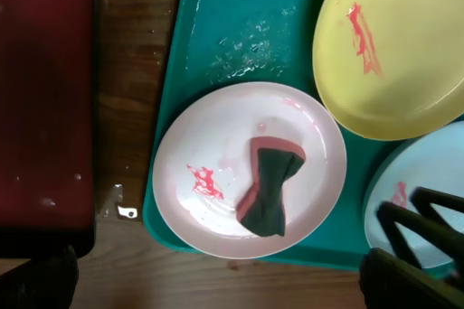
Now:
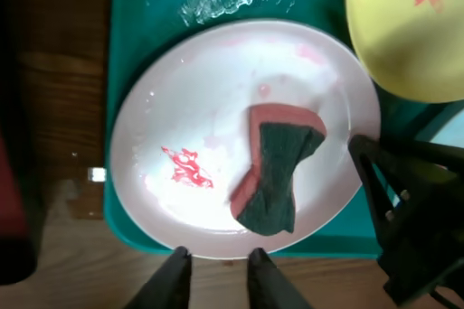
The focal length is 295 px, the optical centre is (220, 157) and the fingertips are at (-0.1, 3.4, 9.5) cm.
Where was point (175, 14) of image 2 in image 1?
[204, 75]
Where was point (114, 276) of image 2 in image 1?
[140, 272]
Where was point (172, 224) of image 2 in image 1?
[192, 227]
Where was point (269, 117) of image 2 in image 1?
[265, 145]
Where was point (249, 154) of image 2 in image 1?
[251, 173]
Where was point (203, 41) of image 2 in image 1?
[222, 93]
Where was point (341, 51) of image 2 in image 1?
[314, 103]
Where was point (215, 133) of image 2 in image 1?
[226, 156]
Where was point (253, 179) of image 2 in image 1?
[254, 193]
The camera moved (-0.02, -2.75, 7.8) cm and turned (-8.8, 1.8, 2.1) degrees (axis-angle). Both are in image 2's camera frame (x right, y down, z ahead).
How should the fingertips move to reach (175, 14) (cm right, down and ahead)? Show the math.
Same point in image 1: (204, 75)
Lens distortion: small
Corrected for the turn = (204, 75) rotated by (8.8, -1.8, -2.1) degrees = (189, 24)
Parallax in x = 189 - 175 = 14 px
Pixels from centre = 189 - 220 = -31 px
Depth = (focal length · move right - pixels from centre · move ahead) / parallax = (295 · (-0.02) - (-31) · 7.8) / 14 = (-5.9 - (-241.8)) / 14 = 235.9 / 14 = 16.9 cm
Right of the camera = (x - centre x) · depth / focal length = (175 - 220) · 16.9 / 295 = -2.6 cm
Down from the camera = (y - centre y) · depth / focal length = (14 - 157) · 16.9 / 295 = -8.2 cm
From the fingertips = (right, down, depth) - fingertips = (-2.6, -8.2, 16.9) - (-0.1, 3.4, 9.5) = (-2.5, -11.6, 7.4) cm
If I closed now, would that point be between the fingertips? no
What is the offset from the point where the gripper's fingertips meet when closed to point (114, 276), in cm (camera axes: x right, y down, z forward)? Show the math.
Same point in image 1: (140, 272)
Lens distortion: small
Corrected for the turn = (140, 272) rotated by (8.8, -1.8, -2.1) degrees = (137, 226)
Parallax in y = 226 - 276 = -50 px
Pixels from centre = 226 - 157 = 69 px
Depth = (focal length · move down - pixels from centre · move ahead) / parallax = (295 · (-2.75) - 69 · 7.8) / (-50) = (-811.25 - 538.2) / (-50) = -1349.45 / (-50) = 27.0 cm
Right of the camera = (x - centre x) · depth / focal length = (114 - 220) · 27.0 / 295 = -9.7 cm
Down from the camera = (y - centre y) · depth / focal length = (276 - 157) · 27.0 / 295 = 10.9 cm
From the fingertips = (right, down, depth) - fingertips = (-9.7, 10.9, 27.0) - (-0.1, 3.4, 9.5) = (-9.6, 7.5, 17.5) cm
If I closed now, would that point be between the fingertips? no
